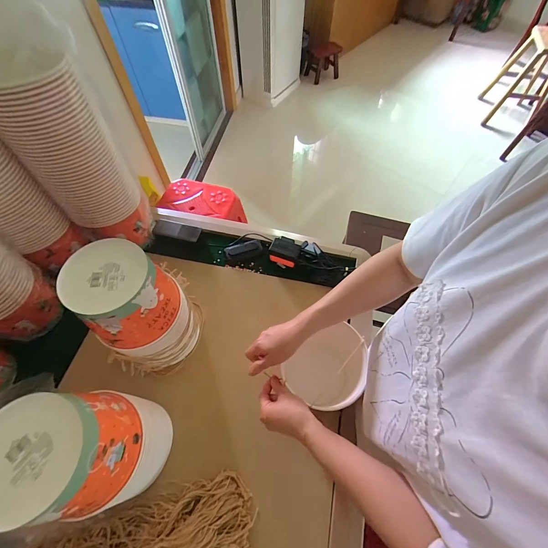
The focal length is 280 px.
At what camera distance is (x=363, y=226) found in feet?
4.23

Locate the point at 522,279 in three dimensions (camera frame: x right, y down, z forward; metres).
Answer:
(0.210, 0.004, 0.238)

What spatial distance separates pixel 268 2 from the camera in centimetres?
203.7

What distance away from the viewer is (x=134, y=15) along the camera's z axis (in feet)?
5.48

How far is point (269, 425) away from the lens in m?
0.45

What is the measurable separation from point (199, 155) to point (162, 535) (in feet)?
7.41

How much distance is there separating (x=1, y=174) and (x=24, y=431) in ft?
1.49

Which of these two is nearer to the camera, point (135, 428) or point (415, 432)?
point (415, 432)

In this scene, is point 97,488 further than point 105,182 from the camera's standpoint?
No

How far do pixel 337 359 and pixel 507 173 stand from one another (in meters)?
0.47

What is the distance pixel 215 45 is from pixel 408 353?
2.58 metres

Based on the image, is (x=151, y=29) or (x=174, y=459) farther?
(x=151, y=29)

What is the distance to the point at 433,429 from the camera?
0.900ft

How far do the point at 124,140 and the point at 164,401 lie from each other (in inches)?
45.30

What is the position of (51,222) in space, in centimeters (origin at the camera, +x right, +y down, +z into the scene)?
(-49.2, -11.3, 62.3)

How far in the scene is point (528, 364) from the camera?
21.8 cm

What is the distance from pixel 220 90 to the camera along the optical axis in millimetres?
2252

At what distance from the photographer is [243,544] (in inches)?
18.64

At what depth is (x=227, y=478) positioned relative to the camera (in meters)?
0.52

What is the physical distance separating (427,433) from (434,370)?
6.1 cm

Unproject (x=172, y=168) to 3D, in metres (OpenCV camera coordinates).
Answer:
(-0.792, -0.824, 2.198)

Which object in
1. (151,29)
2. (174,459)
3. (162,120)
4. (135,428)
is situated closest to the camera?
(135,428)

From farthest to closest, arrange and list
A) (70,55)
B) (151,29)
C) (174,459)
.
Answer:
(151,29) → (174,459) → (70,55)
